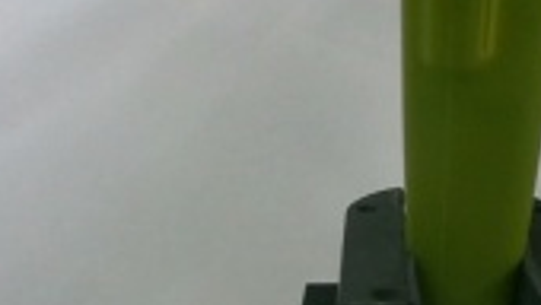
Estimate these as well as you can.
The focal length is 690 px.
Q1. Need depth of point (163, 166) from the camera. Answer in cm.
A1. 22 centimetres.

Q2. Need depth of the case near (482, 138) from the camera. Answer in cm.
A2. 7 centimetres.

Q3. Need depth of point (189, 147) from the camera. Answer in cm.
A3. 23 centimetres.

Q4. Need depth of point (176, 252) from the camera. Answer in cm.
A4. 20 centimetres.

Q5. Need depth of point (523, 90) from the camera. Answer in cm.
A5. 7 centimetres.

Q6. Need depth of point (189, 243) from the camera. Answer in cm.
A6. 20 centimetres.

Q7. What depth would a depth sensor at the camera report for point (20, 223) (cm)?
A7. 21 centimetres.

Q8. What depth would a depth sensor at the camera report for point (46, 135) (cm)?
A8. 23 centimetres.

